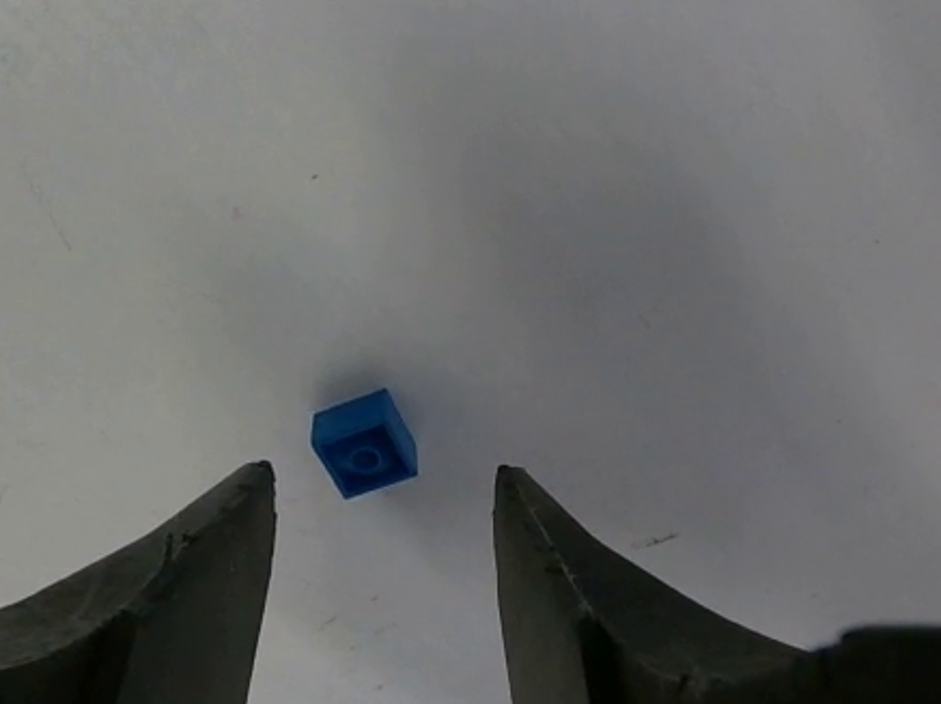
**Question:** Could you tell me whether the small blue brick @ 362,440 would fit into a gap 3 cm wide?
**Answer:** Yes

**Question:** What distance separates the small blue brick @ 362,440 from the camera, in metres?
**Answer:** 0.16

